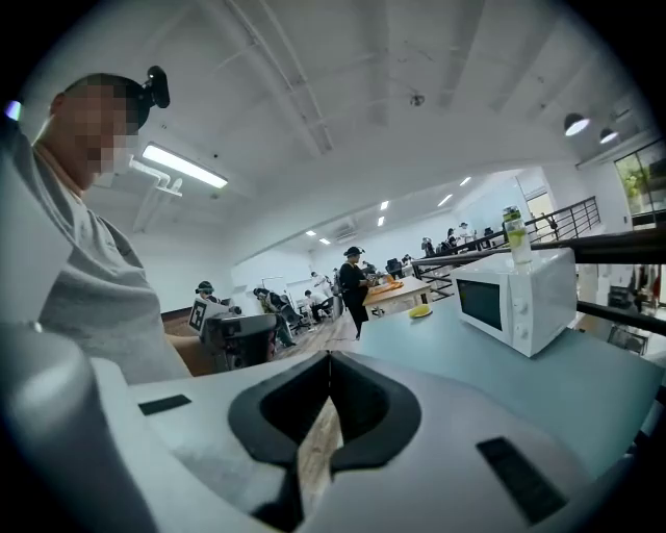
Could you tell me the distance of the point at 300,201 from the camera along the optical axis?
2605mm

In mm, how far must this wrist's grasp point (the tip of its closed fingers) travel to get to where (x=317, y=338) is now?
3352

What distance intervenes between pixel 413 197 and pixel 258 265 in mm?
5291

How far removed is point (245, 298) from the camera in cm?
321.2

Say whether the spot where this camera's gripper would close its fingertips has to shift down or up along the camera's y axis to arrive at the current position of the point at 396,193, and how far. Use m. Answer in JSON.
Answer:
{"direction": "up", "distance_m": 1.330}

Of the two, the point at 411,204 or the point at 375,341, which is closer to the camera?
the point at 375,341

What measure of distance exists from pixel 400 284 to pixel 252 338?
83.49 inches

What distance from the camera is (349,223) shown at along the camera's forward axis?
490.6cm

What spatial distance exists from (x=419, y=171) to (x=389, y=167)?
1.720 feet

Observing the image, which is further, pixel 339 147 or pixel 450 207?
pixel 450 207

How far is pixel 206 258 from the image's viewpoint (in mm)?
2580

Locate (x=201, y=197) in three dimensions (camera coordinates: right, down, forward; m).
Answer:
(-2.312, -1.292, 2.113)

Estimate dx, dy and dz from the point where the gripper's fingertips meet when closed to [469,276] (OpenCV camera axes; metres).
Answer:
(0.526, -0.034, 0.386)

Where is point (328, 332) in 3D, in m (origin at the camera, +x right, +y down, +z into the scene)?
(-0.127, 1.368, 3.372)

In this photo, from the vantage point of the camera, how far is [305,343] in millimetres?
3117

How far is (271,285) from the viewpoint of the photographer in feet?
13.47

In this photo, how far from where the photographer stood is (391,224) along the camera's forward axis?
202.42 inches

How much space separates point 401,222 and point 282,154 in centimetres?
430.7

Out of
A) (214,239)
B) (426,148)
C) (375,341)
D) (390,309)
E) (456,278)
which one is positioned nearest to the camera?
(456,278)

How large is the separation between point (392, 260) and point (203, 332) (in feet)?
16.30

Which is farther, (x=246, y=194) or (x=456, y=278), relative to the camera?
(x=246, y=194)

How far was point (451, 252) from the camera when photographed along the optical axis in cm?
237.6

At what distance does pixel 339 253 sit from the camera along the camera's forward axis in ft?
17.20

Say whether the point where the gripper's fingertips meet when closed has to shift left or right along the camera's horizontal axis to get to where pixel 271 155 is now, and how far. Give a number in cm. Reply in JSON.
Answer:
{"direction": "left", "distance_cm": 101.7}

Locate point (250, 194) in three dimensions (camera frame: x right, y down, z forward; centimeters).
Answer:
(-159.5, -147.2, 261.8)

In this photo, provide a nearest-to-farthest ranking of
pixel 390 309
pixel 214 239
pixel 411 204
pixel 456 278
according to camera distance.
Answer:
1. pixel 456 278
2. pixel 214 239
3. pixel 390 309
4. pixel 411 204

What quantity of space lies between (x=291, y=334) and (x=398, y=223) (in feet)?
15.96
